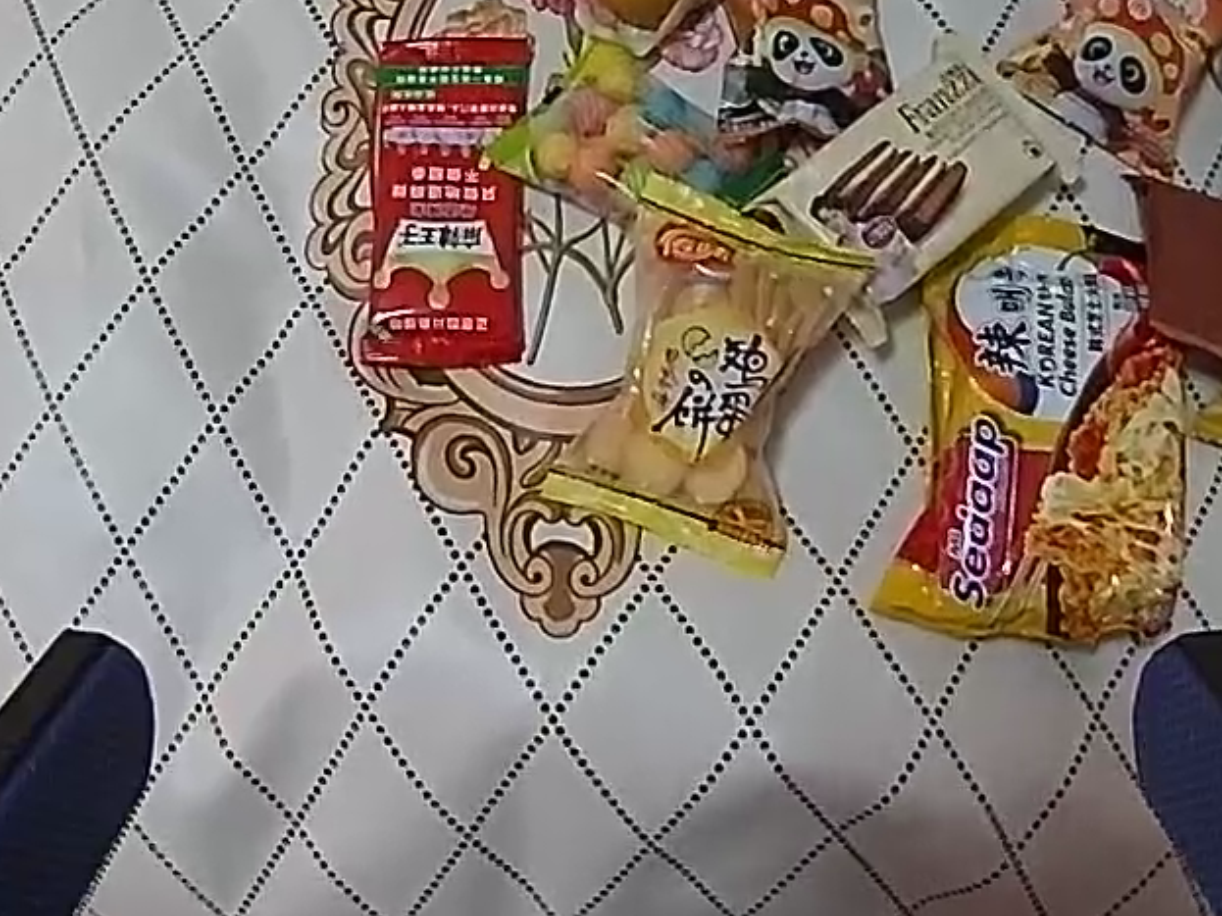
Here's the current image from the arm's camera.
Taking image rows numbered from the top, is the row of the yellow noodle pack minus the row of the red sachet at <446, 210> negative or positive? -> Positive
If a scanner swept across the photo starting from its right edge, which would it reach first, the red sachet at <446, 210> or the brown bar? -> The brown bar
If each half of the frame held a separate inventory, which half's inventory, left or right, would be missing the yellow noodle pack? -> Left
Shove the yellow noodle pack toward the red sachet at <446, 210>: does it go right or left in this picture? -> Left
